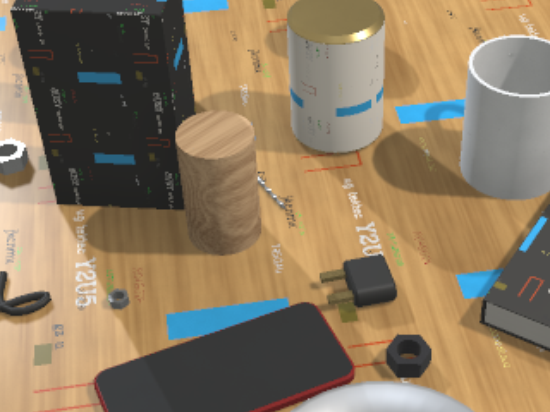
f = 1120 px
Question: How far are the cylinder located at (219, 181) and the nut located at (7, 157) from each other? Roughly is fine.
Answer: ~21 cm

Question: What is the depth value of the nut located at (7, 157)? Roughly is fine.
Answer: ~88 cm

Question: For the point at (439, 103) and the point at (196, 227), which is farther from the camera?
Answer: the point at (439, 103)

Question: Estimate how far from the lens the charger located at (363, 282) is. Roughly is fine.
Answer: ~76 cm

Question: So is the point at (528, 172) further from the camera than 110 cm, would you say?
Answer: no

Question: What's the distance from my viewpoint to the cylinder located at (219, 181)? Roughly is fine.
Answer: ~76 cm

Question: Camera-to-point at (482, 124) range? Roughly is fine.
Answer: ~81 cm

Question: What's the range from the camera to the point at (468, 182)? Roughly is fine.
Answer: ~86 cm

